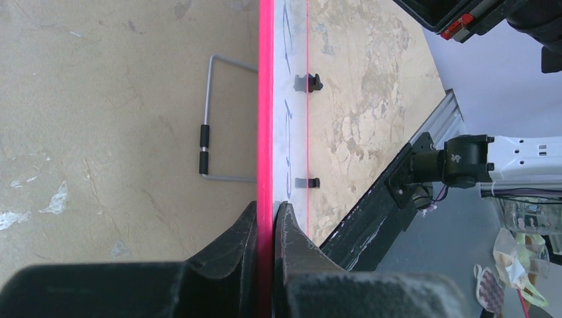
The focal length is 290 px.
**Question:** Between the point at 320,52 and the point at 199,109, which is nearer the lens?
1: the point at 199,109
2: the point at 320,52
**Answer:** 1

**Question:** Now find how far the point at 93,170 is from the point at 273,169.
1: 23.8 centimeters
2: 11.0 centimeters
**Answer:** 1

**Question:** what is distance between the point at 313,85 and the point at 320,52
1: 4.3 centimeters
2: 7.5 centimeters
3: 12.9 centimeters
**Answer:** 2

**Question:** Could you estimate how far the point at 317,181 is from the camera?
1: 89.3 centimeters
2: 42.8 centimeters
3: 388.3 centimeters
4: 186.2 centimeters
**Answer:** 2

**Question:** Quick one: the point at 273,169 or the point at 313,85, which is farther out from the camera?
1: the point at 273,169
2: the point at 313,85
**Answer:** 2

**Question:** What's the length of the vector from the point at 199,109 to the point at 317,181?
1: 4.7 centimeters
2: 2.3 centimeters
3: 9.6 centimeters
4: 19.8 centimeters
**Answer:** 4

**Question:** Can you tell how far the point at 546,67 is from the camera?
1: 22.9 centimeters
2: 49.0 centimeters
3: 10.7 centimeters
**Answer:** 1

